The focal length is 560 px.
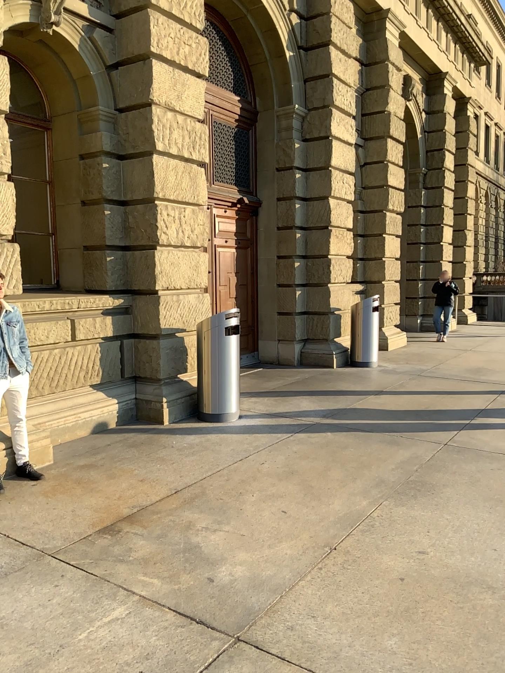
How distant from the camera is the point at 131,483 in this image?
4441mm

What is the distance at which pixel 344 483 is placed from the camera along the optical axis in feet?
14.2

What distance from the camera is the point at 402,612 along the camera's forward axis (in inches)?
109

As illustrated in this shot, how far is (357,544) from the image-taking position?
11.2ft

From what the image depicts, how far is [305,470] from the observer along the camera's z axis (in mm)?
4633

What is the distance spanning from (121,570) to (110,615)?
0.40m

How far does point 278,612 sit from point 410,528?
1225mm

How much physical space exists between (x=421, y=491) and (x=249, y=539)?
1417 millimetres

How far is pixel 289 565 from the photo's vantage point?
10.4 ft

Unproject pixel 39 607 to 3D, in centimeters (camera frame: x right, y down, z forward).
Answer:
(-107, 140, 281)

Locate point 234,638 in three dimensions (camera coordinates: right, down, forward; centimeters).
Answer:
(-8, 142, 256)

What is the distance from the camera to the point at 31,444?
4.78 m

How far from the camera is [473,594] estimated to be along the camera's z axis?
9.55 feet

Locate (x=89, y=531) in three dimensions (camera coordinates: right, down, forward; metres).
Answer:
(-1.04, 1.30, 3.59)

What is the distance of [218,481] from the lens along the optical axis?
4.48 m
